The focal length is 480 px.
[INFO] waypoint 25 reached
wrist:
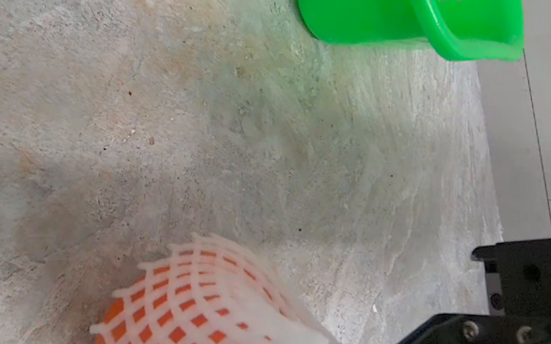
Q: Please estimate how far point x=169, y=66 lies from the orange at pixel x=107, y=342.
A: 128 mm
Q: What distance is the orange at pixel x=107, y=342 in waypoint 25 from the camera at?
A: 174 mm
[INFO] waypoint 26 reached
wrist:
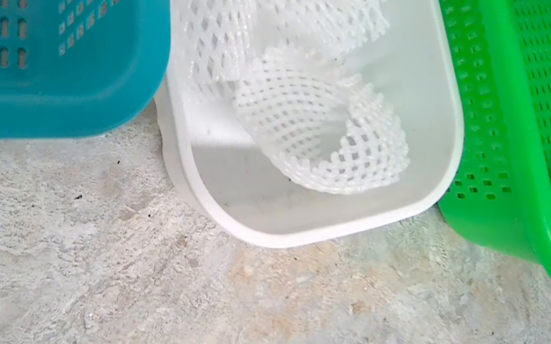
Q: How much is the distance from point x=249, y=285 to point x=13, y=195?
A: 137 mm
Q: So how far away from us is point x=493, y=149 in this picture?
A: 286 mm
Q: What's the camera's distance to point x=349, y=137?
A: 241 mm
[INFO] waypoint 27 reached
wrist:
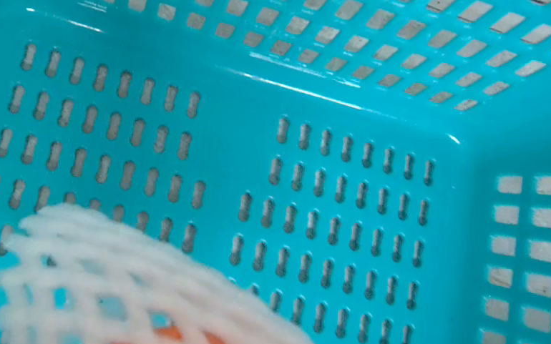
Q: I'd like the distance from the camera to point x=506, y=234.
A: 195 mm
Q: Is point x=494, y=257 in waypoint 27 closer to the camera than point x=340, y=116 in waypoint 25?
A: Yep
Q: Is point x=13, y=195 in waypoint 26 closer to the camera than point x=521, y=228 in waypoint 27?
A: Nope
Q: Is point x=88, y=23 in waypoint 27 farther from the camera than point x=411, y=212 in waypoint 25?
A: Nope
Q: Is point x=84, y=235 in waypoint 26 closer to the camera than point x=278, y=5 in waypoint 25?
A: Yep
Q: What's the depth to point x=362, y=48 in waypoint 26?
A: 301 mm
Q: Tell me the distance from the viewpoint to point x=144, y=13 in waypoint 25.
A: 227 mm
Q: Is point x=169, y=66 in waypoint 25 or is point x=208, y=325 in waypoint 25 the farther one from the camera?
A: Point x=169, y=66 in waypoint 25
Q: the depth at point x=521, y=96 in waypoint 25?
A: 771 mm
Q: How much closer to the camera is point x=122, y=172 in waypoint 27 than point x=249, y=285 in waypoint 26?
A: 119 mm
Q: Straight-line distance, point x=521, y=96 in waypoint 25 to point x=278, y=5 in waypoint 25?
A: 559 mm
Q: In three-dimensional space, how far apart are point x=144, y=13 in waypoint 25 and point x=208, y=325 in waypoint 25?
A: 142 mm
